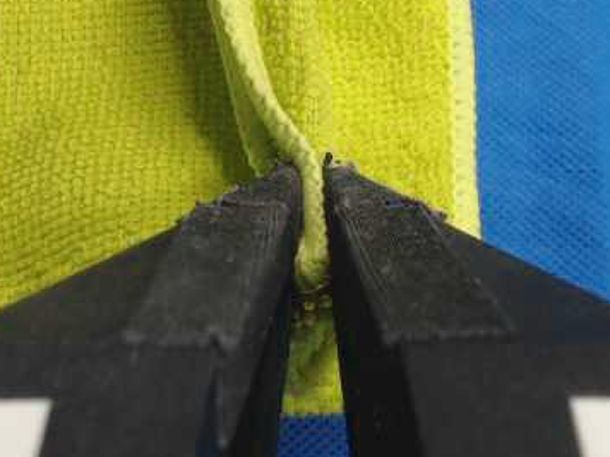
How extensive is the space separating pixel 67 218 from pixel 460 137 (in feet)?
0.221

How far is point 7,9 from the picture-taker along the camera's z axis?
0.601 ft

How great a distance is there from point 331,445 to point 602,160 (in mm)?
70

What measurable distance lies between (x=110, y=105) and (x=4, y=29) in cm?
2.3

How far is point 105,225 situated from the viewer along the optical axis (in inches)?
6.56

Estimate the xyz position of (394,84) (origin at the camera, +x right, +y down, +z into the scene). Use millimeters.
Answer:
(15, -24, 181)

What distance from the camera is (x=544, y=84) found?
19.8cm

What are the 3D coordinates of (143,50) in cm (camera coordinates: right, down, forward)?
(-2.7, -3.0, 18.2)

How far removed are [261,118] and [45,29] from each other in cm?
4.7

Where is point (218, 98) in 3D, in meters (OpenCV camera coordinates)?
(-0.014, -0.021, 0.178)

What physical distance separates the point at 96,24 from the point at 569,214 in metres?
0.089

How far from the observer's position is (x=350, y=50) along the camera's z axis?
0.182 meters

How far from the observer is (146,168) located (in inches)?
6.80

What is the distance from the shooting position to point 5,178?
0.174m

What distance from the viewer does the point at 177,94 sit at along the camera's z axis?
0.179 m

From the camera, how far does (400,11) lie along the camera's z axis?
0.184 m

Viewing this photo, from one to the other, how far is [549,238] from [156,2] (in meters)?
0.084

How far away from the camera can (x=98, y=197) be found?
0.557ft
